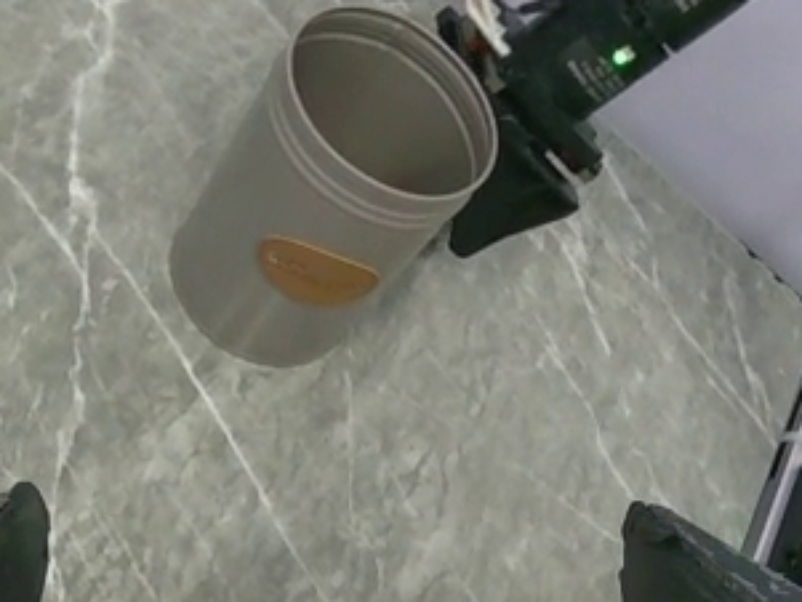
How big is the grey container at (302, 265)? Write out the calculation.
Real size: about 18.2 cm
Edge pixels: (204, 331), (443, 44)
Size in the image = sqrt((443 - 204)^2 + (331 - 44)^2) = 373 px
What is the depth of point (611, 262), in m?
0.718
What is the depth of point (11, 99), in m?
0.548
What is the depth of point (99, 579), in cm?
46.1
